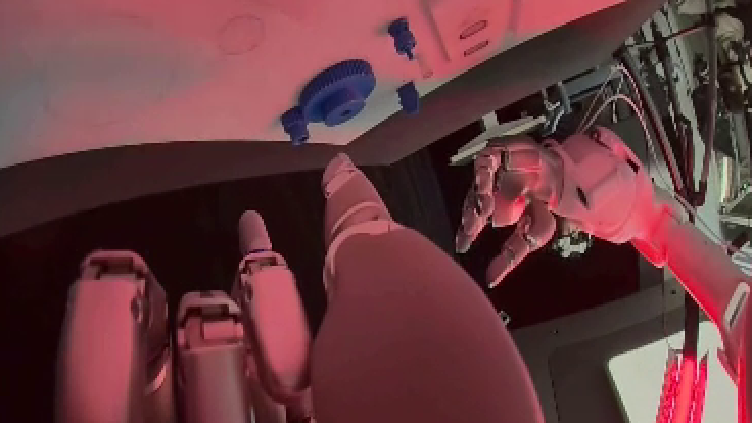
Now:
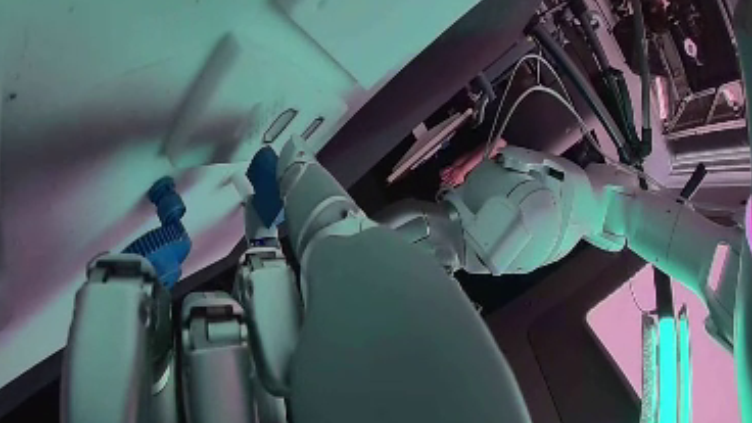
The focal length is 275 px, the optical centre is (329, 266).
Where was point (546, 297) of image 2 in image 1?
[573, 331]
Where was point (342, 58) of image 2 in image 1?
[525, 5]
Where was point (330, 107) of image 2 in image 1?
[495, 37]
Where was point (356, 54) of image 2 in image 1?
[530, 7]
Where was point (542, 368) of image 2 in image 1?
[555, 397]
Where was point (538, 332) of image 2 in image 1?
[559, 361]
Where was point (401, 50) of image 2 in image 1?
[545, 21]
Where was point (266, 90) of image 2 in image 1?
out of view
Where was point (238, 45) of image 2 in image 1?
out of view
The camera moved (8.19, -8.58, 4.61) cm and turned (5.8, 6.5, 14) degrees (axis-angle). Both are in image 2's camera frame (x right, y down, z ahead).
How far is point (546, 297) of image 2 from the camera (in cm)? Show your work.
In image 1: (573, 331)
Lens distortion: too large to triangulate
Estimated depth: about 225.7 cm
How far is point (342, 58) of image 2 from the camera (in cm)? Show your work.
In image 1: (525, 5)
Lens distortion: too large to triangulate
Estimated depth: about 12.2 cm
